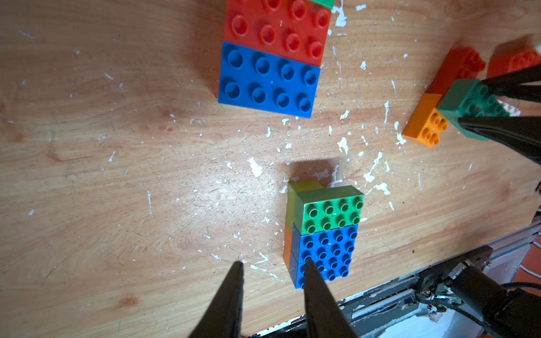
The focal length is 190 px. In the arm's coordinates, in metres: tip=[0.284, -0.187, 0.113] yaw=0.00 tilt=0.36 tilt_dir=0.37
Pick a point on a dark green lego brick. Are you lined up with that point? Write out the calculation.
Dark green lego brick: pixel (327, 209)
Going straight down, the gripper lands at: (239, 186)
Error right in the picture ≈ 0.071 m
Error up in the picture ≈ -0.014 m
Picture right, in the arm's axes = (cos(yaw), sin(yaw)) = (cos(0.00), sin(0.00)) = (1.000, 0.000)
Picture up, in the arm's axes = (-sin(yaw), cos(yaw)) = (0.000, 1.000)
Move = error right × picture right + error up × picture up = 0.071 × (1.000, 0.000) + (-0.014) × (0.000, 1.000) = (0.071, -0.014) m
Goal = tip + move = (0.284, -0.187) + (0.071, -0.014) = (0.355, -0.201) m
Length of the move = √(0.071² + (-0.014)²) = 0.072 m
Lined up (within 0.02 m)? 0.072 ≥ 0.02, so no
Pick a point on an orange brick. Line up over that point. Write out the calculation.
Orange brick: pixel (427, 124)
Going straight down, the gripper lands at: (239, 186)
Error right in the picture ≈ 0.202 m
Error up in the picture ≈ 0.048 m
Picture right, in the arm's axes = (cos(yaw), sin(yaw)) = (cos(0.00), sin(0.00)) = (1.000, 0.000)
Picture up, in the arm's axes = (-sin(yaw), cos(yaw)) = (0.000, 1.000)
Move = error right × picture right + error up × picture up = 0.202 × (1.000, 0.000) + 0.048 × (0.000, 1.000) = (0.202, 0.048) m
Goal = tip + move = (0.284, -0.187) + (0.202, 0.048) = (0.486, -0.139) m
Length of the move = √(0.202² + 0.048²) = 0.208 m
Already lined up (within 0.02 m)? 0.208 ≥ 0.02, so no
